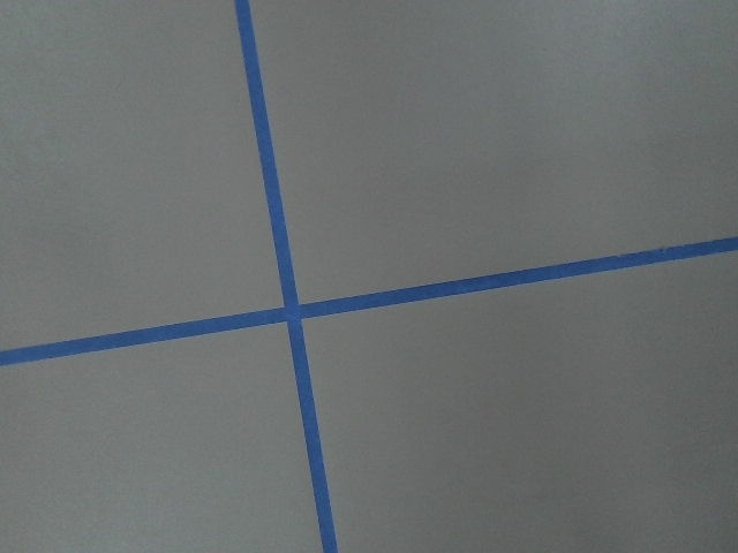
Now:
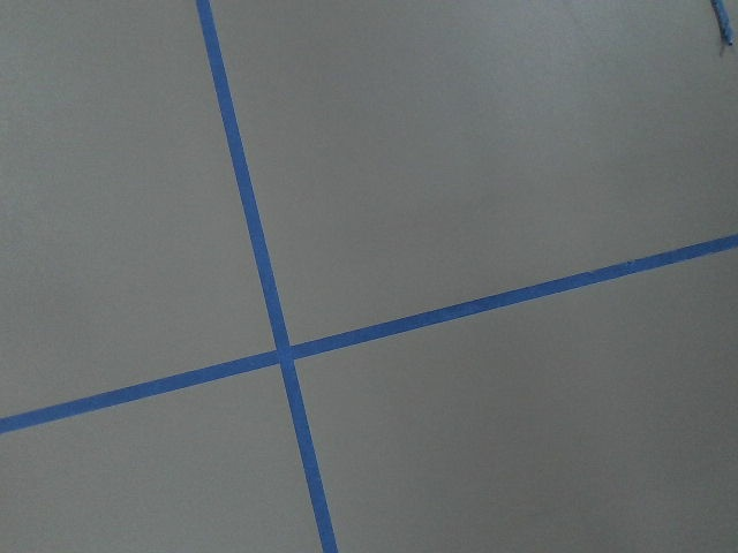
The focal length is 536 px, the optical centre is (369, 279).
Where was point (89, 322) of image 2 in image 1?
[95, 261]
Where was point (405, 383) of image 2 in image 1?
[413, 353]
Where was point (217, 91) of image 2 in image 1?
[242, 28]
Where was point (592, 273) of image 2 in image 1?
[620, 257]
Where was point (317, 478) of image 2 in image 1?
[315, 439]
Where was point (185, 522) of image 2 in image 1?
[180, 470]
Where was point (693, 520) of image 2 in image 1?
[692, 517]
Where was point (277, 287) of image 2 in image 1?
[290, 243]
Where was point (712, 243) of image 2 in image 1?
out of view
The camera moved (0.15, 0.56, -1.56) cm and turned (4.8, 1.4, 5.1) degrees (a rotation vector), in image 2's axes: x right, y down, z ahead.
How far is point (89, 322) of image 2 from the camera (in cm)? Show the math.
Same point in image 1: (95, 261)
Lens distortion: small
With the camera's turn undone = (95, 261) rotated by (-4.8, -1.4, -5.1) degrees = (79, 331)
Disparity in x = 79 − 89 = -10 px
Pixels from centre = 79 − 369 = -290 px
Depth = (focal length × move right − pixels from centre × move ahead) ÷ disparity = (536 × 0.15 − (-290) × (-1.56)) ÷ (-10) = (80.4 − 452.4) ÷ (-10) = -372 ÷ (-10) = 37.2 cm
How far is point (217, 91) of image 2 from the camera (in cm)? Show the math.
Same point in image 1: (242, 28)
Lens distortion: small
With the camera's turn undone = (242, 28) rotated by (-4.8, -1.4, -5.1) degrees = (213, 92)
Disparity in x = 213 − 217 = -4 px, too small to triangulate
Depth ≈ 39.6 cm
